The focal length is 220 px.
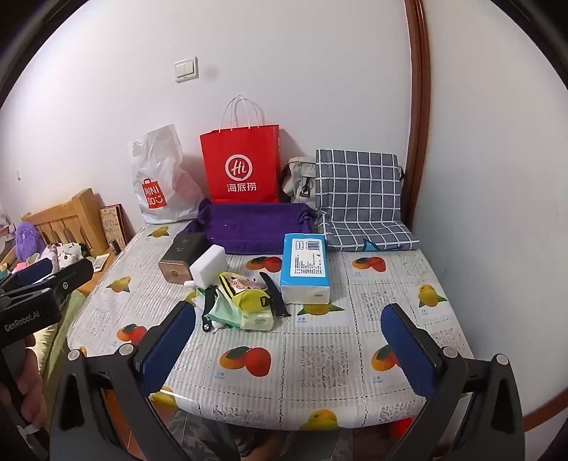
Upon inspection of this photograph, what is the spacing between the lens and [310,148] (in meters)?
0.703

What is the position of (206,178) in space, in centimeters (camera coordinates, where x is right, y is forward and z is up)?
(-31.2, 76.2, 23.7)

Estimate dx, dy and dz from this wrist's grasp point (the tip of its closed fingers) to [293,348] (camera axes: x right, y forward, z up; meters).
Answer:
(0.006, 0.202, -0.140)

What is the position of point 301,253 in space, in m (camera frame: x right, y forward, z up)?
(0.025, 0.443, -0.024)

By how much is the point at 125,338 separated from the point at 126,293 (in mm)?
138

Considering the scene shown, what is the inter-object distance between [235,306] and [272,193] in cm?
40.3

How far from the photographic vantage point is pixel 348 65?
526mm

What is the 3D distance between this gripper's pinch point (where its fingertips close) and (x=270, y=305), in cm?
26.8

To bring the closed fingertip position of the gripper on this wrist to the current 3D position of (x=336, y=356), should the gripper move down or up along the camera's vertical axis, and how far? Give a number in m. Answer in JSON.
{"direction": "down", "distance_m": 0.151}

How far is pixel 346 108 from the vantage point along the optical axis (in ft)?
2.022

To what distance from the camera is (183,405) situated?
0.239m

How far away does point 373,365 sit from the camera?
292 mm

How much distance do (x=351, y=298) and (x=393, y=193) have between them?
37.6 centimetres

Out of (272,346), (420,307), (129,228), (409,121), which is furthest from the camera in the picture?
(129,228)

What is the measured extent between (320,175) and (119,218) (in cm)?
94.2

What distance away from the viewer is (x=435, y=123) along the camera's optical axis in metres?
0.521

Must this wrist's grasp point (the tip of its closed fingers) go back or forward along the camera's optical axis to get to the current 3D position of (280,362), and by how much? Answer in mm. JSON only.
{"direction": "forward", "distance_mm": 181}

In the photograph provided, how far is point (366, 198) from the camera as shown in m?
0.608

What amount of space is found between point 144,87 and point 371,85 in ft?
2.706

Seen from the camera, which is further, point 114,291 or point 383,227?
point 383,227

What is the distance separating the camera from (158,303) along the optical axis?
0.399m

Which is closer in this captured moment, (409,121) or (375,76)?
(375,76)

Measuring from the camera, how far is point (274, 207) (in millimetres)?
679

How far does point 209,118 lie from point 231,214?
0.354m

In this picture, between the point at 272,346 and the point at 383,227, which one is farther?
the point at 383,227

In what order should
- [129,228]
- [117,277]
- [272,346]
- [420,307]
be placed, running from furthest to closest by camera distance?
[129,228] → [117,277] → [420,307] → [272,346]

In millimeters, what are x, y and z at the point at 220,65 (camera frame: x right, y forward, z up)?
(-228, 528, 583)
